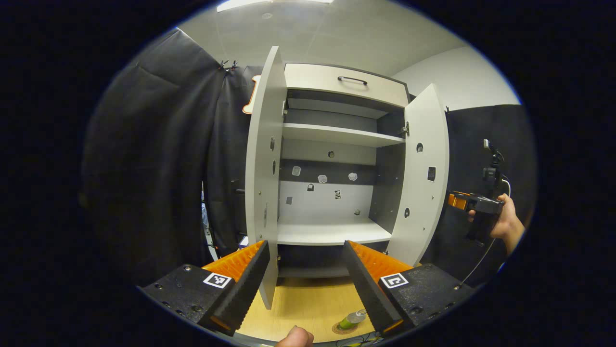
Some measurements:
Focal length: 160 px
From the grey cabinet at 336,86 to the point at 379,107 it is 21 cm.
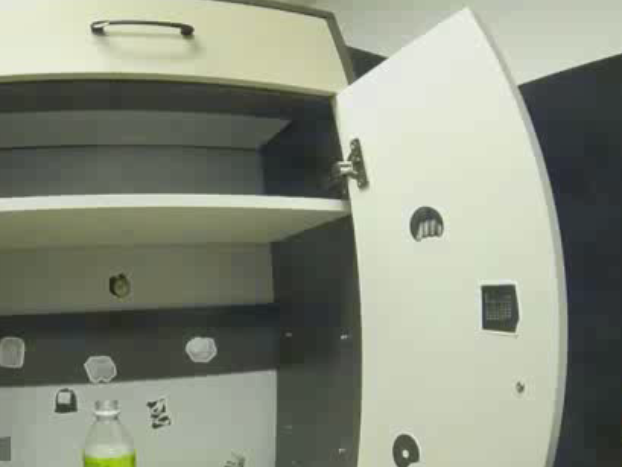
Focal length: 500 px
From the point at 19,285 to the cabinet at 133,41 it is 42 cm.
